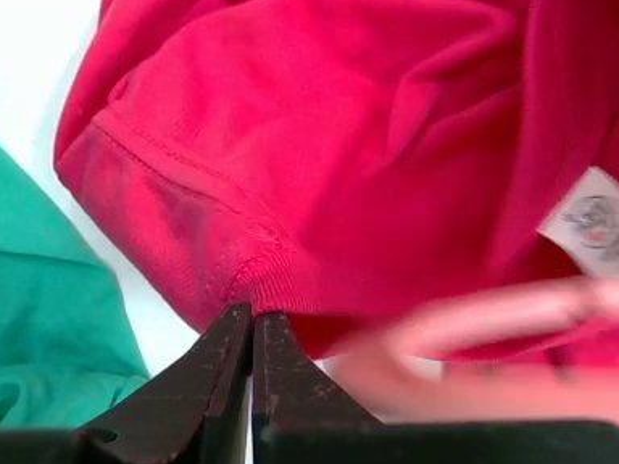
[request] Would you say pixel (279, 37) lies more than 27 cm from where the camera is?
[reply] No
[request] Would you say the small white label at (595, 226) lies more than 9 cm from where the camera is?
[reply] Yes
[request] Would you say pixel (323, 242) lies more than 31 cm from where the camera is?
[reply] No
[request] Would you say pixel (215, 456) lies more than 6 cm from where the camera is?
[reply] Yes
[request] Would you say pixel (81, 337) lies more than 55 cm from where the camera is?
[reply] No
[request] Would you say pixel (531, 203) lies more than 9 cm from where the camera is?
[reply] Yes
